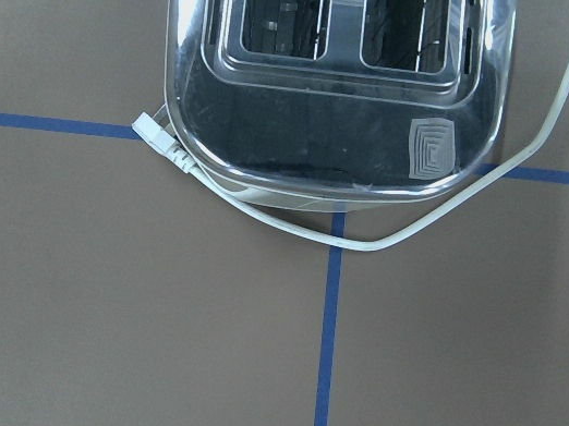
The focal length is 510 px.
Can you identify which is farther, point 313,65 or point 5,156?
point 5,156

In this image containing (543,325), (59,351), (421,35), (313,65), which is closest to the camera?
(313,65)

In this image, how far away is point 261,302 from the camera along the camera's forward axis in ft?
1.297

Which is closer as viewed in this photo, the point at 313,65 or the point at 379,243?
the point at 313,65

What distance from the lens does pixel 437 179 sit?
0.732 feet

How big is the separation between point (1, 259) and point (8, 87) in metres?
0.135

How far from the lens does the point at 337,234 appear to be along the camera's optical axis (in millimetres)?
401

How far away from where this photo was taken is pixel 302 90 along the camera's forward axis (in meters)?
0.217

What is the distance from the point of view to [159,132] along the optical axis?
1.226 ft

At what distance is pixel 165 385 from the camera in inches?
15.27

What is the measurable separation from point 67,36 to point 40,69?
0.033 m

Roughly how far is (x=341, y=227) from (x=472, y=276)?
0.110 m

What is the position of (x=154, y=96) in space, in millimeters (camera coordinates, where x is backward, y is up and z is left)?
(-395, 93, 103)

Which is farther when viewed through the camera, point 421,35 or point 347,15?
point 421,35

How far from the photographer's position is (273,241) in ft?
1.305

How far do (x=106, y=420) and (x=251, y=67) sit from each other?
0.303 meters

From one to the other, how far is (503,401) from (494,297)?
8.1 centimetres

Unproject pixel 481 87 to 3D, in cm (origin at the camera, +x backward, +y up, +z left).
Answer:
(-22.6, 5.5, -8.6)

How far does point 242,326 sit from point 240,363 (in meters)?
0.028

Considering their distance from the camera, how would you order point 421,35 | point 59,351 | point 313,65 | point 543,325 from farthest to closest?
point 543,325 > point 59,351 > point 421,35 > point 313,65

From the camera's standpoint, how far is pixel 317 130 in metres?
0.218

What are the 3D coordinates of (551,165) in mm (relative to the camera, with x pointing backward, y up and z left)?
(-416, 39, -214)

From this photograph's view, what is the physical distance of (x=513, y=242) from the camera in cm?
41.2
